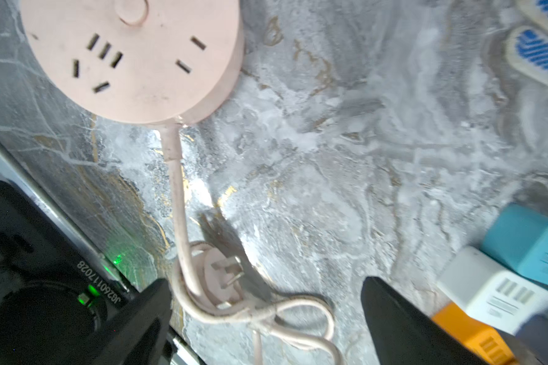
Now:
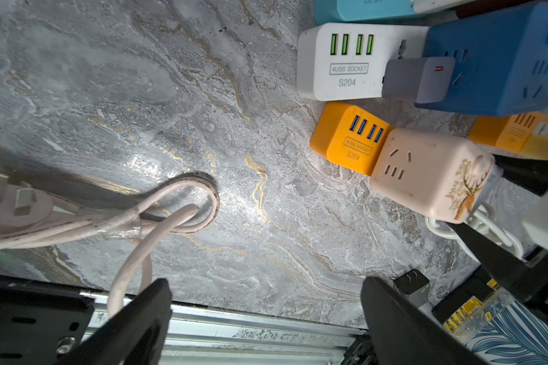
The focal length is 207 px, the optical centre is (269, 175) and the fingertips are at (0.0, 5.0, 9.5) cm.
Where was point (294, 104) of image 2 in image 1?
[428, 288]
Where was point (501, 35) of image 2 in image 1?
out of view
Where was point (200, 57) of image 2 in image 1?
[389, 227]
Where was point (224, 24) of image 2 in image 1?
[419, 216]
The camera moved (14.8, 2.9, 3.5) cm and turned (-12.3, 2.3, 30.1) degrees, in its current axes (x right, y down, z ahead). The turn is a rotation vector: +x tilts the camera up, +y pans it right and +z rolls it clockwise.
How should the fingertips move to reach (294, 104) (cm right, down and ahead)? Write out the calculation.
Match in image 1: (428, 288)
Lens distortion: small
With the camera's turn undone = (428, 288) rotated by (12.3, -2.3, -30.1) degrees = (430, 152)
Parallax in x = 430 − 294 = 136 px
Pixels from centre = 430 − 269 = 161 px
Depth = (focal length × move right − pixels from centre × move ahead) / parallax = (207 × 14.8 − 161 × 3.5) / 136 = (3063.6 − 563.5) / 136 = 2500.1 / 136 = 18.4 cm
Right of the camera ≈ 2.3 cm
Down from the camera ≈ -5.9 cm
From the fingertips = (right, down, depth) − fingertips = (2.3, -5.9, 18.4) − (0.0, 5.0, 9.5) = (2.3, -10.9, 8.9) cm
Between the fingers? no
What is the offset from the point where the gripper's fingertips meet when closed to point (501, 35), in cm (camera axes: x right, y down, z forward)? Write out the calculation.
Match in image 1: out of view, so can't triangulate
Depth by eye ≈ 12.6 cm
Right of the camera ≈ 14.3 cm
Down from the camera ≈ -8.0 cm
From the fingertips = (right, down, depth) − fingertips = (14.3, -8.0, 12.6) − (0.0, 5.0, 9.5) = (14.3, -13.0, 3.1) cm
Between the fingers? no
